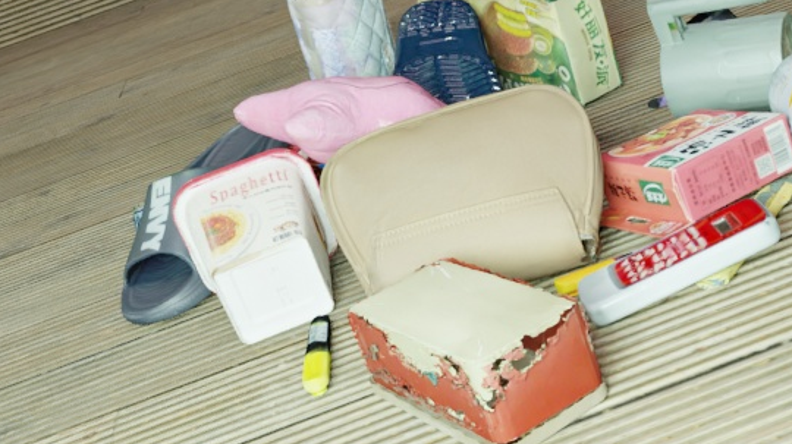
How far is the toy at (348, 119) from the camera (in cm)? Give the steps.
Edge pixels: (233, 113), (443, 103)
Real size: about 17.3 cm
Size in the image = sqrt((443 - 233)^2 + (113 - 103)^2) = 210 px
Focal length: about 1350 px
Depth = focal length * real size / size in the image = 1350 * 17.3 / 210 = 111.2 cm
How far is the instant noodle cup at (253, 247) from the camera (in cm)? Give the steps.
Edge pixels: (232, 163), (296, 327)
Real size: about 13.8 cm
Size in the image = sqrt((296 - 232)^2 + (327 - 163)^2) = 176 px
Depth = focal length * real size / size in the image = 1350 * 13.8 / 176 = 105.9 cm
